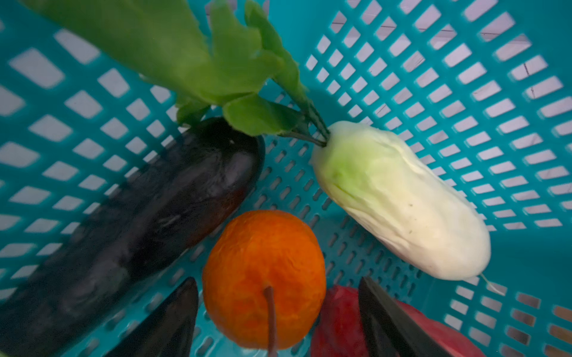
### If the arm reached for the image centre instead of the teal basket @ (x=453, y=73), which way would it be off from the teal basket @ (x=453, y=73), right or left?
left

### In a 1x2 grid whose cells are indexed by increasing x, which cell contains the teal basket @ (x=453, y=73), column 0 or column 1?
column 1

